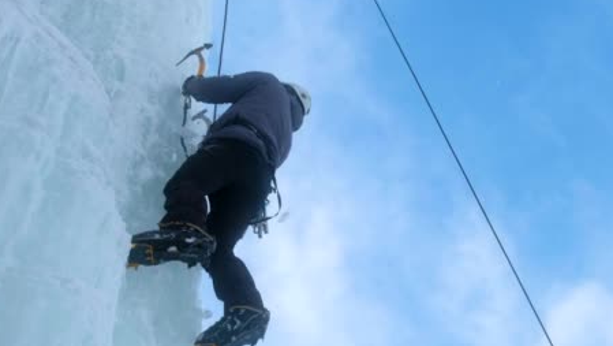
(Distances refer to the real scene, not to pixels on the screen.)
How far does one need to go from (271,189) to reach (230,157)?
0.44m

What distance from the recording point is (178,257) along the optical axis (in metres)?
2.96

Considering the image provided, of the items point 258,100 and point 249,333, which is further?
point 258,100

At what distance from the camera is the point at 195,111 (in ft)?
13.5

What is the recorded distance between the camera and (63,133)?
300 centimetres

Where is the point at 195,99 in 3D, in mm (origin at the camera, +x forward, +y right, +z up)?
(3908, -530, 353)

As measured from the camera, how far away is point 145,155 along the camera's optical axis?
3503 mm

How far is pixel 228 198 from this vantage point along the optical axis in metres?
3.39

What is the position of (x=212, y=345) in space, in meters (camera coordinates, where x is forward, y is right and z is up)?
(3.11, -0.36, -0.66)

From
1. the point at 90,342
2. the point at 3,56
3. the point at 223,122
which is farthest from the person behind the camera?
the point at 223,122

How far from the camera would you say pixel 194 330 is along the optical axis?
3.25 meters

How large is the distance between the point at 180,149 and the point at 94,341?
1.40m

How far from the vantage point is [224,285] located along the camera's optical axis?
3124mm

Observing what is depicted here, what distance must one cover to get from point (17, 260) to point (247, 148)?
3.79ft

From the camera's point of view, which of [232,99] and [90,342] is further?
[232,99]

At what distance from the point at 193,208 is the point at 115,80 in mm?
1002

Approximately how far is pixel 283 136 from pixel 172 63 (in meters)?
0.81

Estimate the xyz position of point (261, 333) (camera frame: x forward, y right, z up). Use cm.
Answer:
(311, -17, -61)

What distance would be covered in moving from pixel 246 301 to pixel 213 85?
3.96 ft

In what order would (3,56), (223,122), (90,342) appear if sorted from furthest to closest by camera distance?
(223,122) > (3,56) > (90,342)

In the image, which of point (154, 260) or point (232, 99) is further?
point (232, 99)

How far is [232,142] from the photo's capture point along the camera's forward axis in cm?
336

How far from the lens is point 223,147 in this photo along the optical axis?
3.32 m
